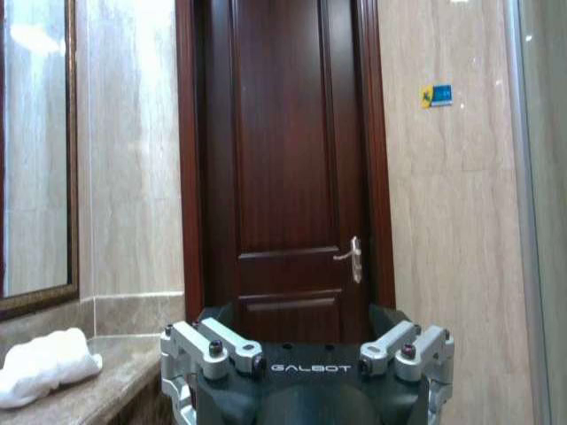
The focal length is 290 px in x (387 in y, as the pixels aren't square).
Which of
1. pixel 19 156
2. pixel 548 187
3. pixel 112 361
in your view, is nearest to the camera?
pixel 112 361

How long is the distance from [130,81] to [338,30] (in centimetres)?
90.2

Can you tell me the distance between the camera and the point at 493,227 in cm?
112.1

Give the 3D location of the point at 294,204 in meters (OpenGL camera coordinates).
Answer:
(0.035, 0.039, -1.245)

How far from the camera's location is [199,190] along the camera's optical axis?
1.161 m

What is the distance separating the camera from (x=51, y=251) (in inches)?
45.97

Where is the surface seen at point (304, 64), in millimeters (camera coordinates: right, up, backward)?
(78, 500, -1268)

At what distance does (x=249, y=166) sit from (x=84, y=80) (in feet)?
2.413

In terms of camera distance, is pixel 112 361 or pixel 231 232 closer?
pixel 112 361

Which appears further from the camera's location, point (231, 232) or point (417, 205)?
point (231, 232)

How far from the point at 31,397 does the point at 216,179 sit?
784 mm

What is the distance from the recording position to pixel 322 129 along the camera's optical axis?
4.102 feet

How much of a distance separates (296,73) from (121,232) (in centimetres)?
88.4

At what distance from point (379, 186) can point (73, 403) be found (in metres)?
1.052

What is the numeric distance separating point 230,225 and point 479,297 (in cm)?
101.9

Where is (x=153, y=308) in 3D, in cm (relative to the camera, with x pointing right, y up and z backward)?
(-52.2, -27.3, -113.8)

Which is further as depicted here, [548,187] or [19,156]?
[19,156]

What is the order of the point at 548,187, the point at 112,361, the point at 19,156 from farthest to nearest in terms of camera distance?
the point at 19,156 → the point at 548,187 → the point at 112,361

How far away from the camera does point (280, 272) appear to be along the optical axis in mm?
1236

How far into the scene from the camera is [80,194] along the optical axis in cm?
115.6

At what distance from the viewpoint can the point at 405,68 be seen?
45.25 inches

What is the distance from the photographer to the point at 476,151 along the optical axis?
1.127 m

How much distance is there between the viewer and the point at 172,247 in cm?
116.2
